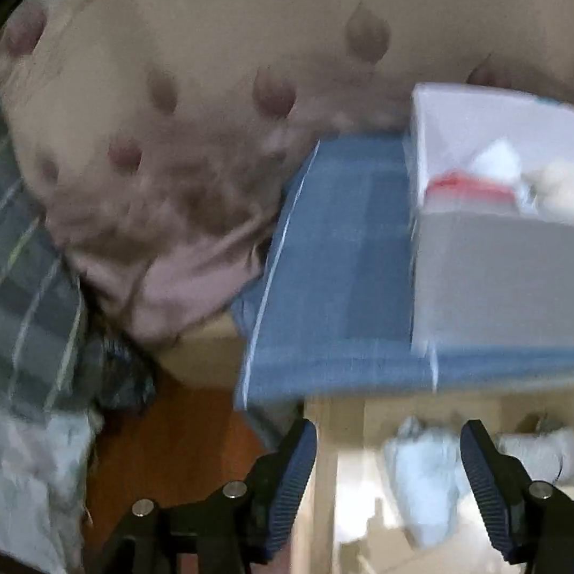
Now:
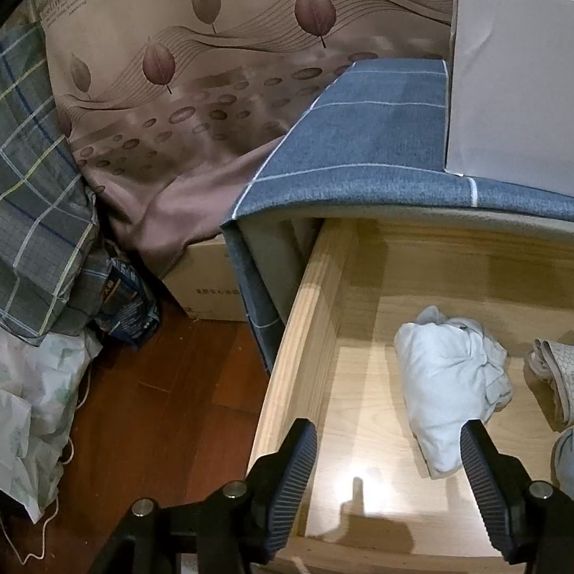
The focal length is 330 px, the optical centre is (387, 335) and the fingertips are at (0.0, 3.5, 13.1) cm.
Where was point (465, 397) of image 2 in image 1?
[441, 493]
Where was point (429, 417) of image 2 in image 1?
[415, 511]
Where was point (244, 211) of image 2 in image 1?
[254, 397]
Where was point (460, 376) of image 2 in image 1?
[436, 478]
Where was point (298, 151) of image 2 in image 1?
[283, 319]
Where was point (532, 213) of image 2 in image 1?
[485, 379]
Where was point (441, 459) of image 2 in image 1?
[428, 537]
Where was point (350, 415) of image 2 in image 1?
[352, 509]
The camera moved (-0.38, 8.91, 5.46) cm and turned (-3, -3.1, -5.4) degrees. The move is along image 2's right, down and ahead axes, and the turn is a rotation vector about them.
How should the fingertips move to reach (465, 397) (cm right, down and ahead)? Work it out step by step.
Same point in image 1: (441, 493)
Lens distortion: too large to triangulate
Depth ≈ 20.8 cm
Right of the camera ≈ 5.1 cm
Down from the camera ≈ 4.0 cm
Offset = (right, down, depth) - fingertips = (5.1, 4.0, 20.8) - (0.0, 3.5, 13.1) = (5.1, 0.5, 7.7) cm
Between the fingers? no
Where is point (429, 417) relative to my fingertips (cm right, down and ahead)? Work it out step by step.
Same point in image 1: (415, 511)
Lens distortion: too large to triangulate
Depth ≈ 20.7 cm
Right of the camera ≈ 2.7 cm
Down from the camera ≈ 5.3 cm
Offset = (right, down, depth) - fingertips = (2.7, 5.3, 20.7) - (0.0, 3.5, 13.1) = (2.7, 1.8, 7.6) cm
Between the fingers? no
